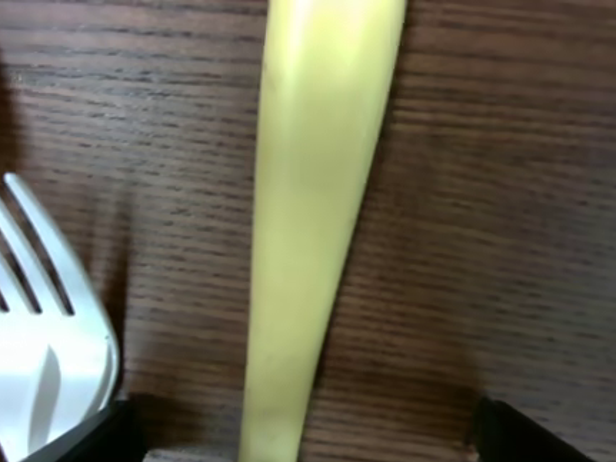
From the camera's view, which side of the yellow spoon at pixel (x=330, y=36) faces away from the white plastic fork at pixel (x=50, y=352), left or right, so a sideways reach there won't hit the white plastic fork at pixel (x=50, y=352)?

right

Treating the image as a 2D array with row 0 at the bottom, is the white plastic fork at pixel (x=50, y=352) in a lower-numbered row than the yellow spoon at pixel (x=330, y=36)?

yes

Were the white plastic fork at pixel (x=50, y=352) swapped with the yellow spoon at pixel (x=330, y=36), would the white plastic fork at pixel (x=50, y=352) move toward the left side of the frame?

no

